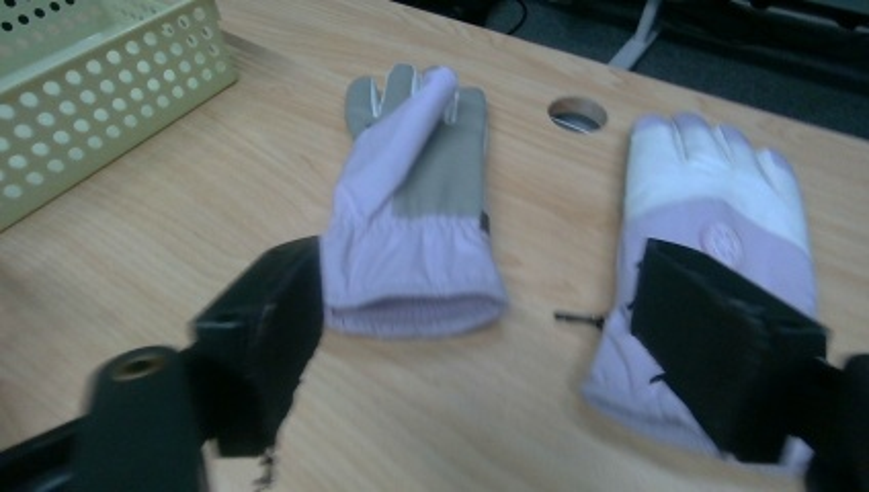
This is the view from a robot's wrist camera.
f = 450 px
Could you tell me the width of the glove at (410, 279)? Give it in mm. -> 93 millimeters or so.
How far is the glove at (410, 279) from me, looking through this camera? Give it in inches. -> I'd say 9.3 inches.
